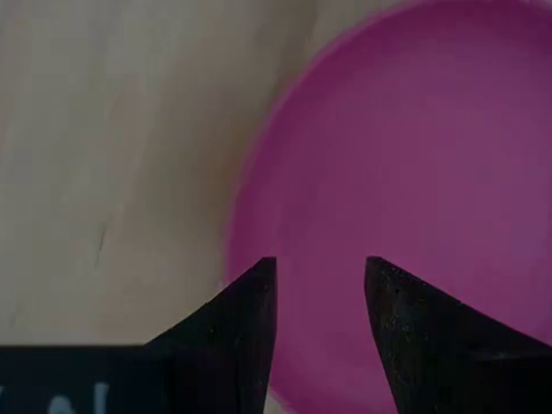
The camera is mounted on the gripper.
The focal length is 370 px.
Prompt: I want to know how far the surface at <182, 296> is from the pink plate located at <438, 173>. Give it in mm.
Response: 128 mm or so.

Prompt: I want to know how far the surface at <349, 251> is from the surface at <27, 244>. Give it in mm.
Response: 128 mm or so.

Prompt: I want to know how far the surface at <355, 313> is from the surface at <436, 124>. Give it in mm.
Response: 95 mm or so.

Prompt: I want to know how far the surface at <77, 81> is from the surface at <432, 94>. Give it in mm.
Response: 142 mm or so.

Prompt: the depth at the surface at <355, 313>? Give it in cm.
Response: The surface at <355, 313> sits about 17.6 cm away.

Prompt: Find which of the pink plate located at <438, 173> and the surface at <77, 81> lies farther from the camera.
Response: The more distant is the pink plate located at <438, 173>.

